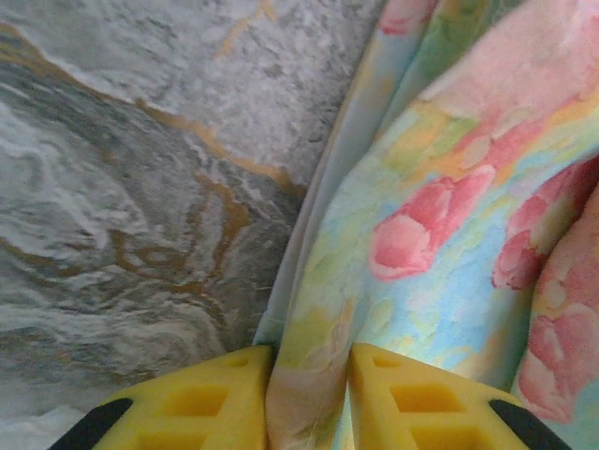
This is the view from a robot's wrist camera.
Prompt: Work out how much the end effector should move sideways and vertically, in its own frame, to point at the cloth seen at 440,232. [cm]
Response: It's 3.3 cm to the right and 3.1 cm up in the gripper's frame.

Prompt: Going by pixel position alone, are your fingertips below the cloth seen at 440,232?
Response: Yes.

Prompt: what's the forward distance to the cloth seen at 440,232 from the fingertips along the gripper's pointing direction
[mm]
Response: Roughly 14 mm ahead of the tips.

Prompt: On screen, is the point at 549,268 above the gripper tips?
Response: Yes.

